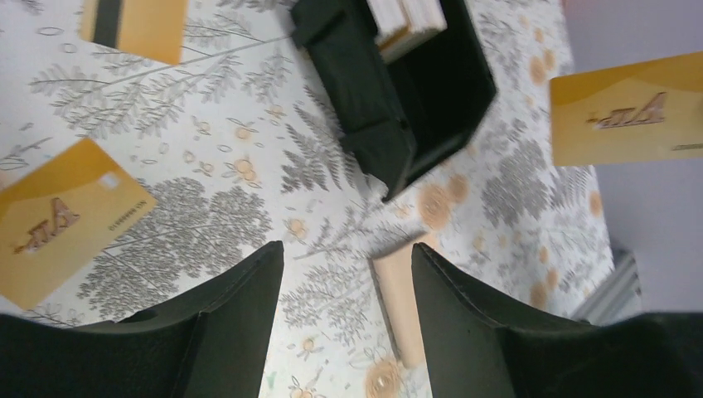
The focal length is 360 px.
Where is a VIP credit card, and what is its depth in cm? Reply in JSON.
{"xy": [135, 26], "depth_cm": 22.3}
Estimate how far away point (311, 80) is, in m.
0.29
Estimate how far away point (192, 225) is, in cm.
23.7
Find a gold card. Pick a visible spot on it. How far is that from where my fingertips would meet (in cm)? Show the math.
Where the fingertips would meet: pixel (348, 247), depth ~ 14.9 cm
Gold card: pixel (71, 206), depth ~ 20.2 cm
Ahead = object depth - fingertip depth = 20.2 - 14.9 = 5.3 cm
Right of the fingertips ~ -15.9 cm
Down from the fingertips ~ -1.6 cm
Total distance = sqrt(ahead**2 + right**2 + down**2) = sqrt(5.3**2 + (-15.9)**2 + (-1.6)**2) = 16.8 cm
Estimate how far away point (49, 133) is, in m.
0.20
